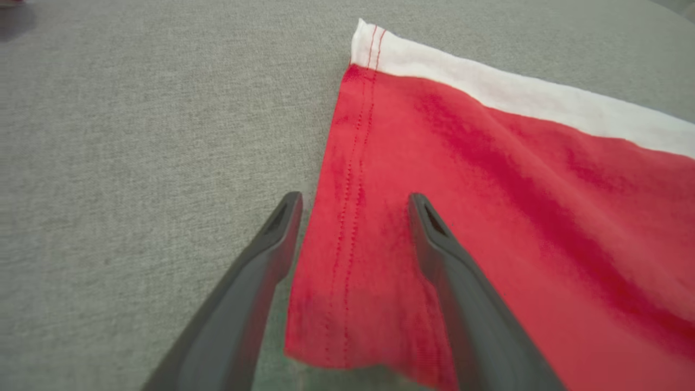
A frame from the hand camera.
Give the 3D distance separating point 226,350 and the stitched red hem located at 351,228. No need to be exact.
6cm.
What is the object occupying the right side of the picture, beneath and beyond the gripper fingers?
A red cloth with a white band
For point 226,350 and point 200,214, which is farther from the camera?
Point 200,214.
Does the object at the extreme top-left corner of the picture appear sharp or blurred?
Blurred
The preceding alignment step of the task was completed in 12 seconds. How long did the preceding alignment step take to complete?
The preceding alignment step took 12 seconds.
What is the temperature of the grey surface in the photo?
The photo cannot tell.
